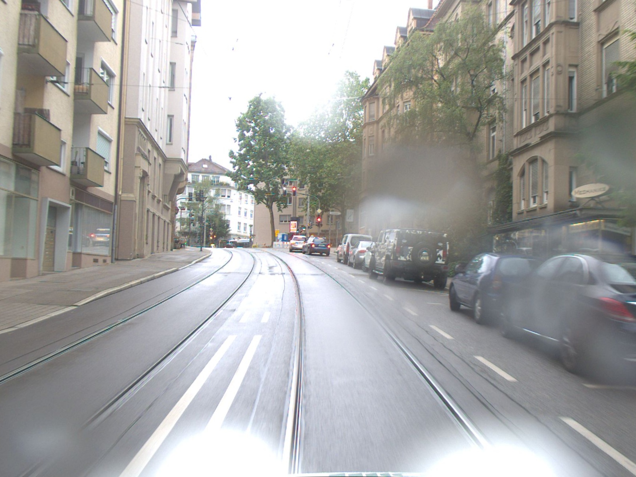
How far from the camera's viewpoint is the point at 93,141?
80.9ft

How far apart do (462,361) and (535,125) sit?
2032cm

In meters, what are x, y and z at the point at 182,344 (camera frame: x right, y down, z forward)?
(-1.91, 1.42, 9.15)

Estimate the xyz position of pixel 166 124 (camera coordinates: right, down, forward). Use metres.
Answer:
(-9.72, -7.01, 41.80)

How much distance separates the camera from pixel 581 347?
777 cm

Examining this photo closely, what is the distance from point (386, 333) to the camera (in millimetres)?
10116

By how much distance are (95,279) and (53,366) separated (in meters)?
11.9

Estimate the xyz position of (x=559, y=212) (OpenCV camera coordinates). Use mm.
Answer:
(8097, -849, 21164)

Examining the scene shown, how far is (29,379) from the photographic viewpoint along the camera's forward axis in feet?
23.3

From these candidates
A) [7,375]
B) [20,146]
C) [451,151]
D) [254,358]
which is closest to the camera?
[7,375]

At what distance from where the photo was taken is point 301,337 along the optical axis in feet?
31.6

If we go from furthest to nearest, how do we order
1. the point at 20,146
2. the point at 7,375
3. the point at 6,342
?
the point at 20,146 > the point at 6,342 > the point at 7,375

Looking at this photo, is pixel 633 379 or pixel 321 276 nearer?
pixel 633 379

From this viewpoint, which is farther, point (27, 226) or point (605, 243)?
point (605, 243)

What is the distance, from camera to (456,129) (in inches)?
1181

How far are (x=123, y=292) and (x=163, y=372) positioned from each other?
10.3 m

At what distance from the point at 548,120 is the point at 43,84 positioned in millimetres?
18243

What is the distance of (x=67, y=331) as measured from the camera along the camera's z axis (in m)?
10.5

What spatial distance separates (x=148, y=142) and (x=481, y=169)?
721 inches

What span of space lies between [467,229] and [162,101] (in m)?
20.0

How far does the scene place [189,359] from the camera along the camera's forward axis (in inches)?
315

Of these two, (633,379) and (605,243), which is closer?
(633,379)

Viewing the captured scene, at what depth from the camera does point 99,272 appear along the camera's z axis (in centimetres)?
2191
